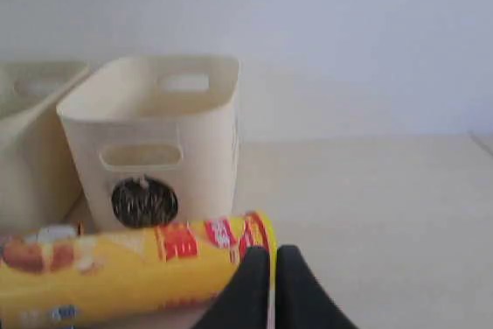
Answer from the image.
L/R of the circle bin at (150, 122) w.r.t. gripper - left
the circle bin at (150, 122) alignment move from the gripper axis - left 4.5 inches; down 1.4 inches
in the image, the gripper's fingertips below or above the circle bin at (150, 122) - below
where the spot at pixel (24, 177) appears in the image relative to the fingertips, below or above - above
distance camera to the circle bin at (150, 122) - 15.7 inches
